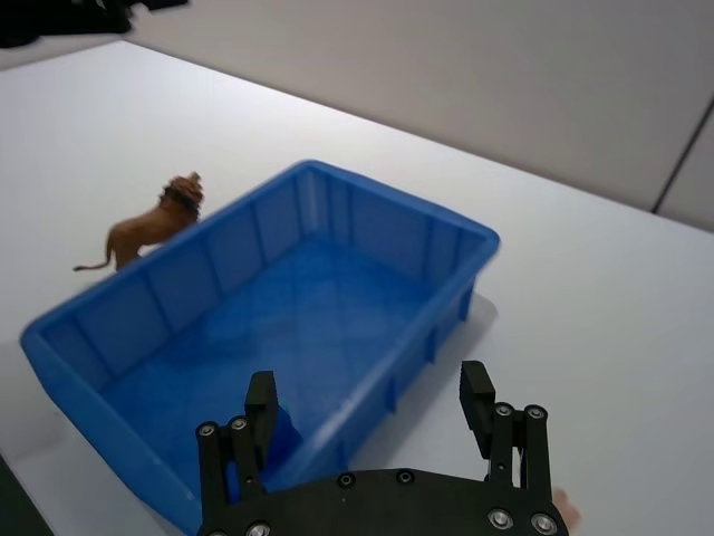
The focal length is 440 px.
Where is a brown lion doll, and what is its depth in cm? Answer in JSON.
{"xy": [145, 231], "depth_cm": 35.2}
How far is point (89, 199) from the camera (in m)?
0.458
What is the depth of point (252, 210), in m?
0.335
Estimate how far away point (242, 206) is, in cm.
32.6
